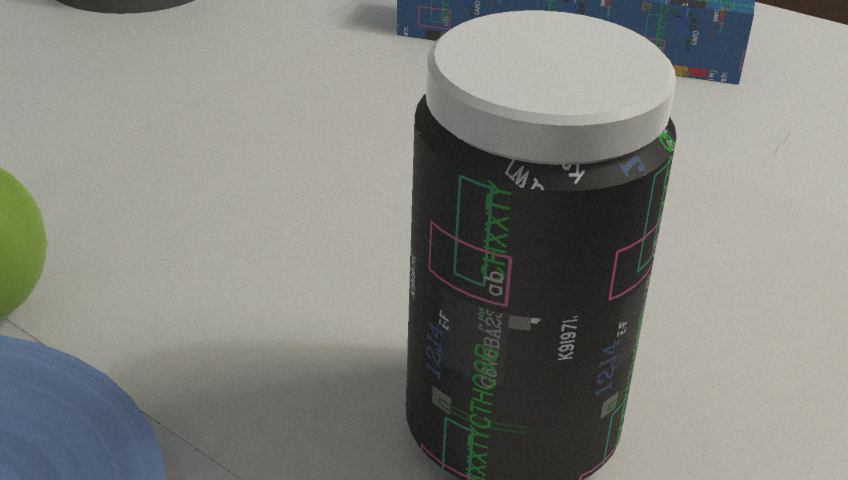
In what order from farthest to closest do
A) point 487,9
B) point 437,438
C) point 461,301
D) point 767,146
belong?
point 487,9 > point 767,146 > point 437,438 > point 461,301

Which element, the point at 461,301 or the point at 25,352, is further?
the point at 25,352

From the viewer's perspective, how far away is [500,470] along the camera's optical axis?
0.35 meters

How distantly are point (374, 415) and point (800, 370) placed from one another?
0.536ft

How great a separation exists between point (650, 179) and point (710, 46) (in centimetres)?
33.2

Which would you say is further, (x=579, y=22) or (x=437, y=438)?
(x=437, y=438)

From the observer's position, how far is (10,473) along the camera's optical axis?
362mm

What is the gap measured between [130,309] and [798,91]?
38.3cm

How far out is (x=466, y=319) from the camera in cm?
32.5

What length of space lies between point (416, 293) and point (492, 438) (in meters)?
0.05

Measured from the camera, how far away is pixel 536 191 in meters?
0.29

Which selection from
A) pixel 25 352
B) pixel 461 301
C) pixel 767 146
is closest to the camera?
pixel 461 301

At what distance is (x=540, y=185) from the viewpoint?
0.959ft

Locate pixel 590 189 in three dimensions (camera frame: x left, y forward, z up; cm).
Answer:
(-4.4, 29.3, 1.3)

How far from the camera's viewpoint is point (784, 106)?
1.961 ft

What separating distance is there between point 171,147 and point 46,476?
22.0 centimetres

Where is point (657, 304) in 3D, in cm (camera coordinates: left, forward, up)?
(-9.5, 45.2, -2.6)

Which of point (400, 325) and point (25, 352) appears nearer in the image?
point (25, 352)

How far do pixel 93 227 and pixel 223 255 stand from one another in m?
0.06

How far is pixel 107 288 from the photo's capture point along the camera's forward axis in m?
0.45

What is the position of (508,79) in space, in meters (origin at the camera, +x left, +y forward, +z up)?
(-0.023, 0.300, 0.043)

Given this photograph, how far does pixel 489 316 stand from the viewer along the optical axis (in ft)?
1.05

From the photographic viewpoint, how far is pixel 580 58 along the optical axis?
0.31m
